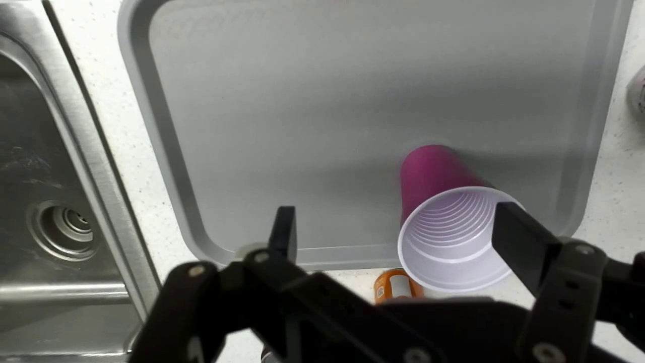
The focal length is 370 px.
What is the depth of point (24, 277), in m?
0.626
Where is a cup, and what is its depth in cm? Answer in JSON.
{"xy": [451, 260], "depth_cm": 30.5}
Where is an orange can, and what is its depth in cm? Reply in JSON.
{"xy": [395, 286], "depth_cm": 43.6}
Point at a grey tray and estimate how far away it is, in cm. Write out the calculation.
Pixel: (294, 89)
Edge pixels: (149, 134), (601, 134)
Apparent size = 601 − 149 = 452 px
Real size ≈ 41.3 cm
Distance = focal length × real size / apparent size = 370 × 41.3 / 452 = 33.8 cm
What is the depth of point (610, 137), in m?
0.344
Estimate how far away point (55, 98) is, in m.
0.358
